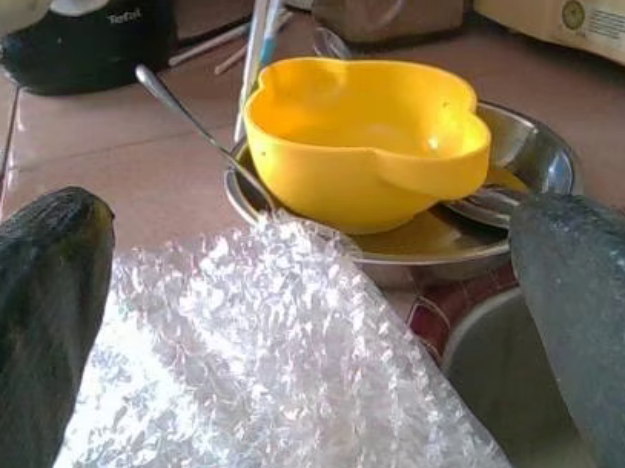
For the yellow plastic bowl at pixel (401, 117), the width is 0.10 metres.
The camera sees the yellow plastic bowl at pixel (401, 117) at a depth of 0.32 metres.
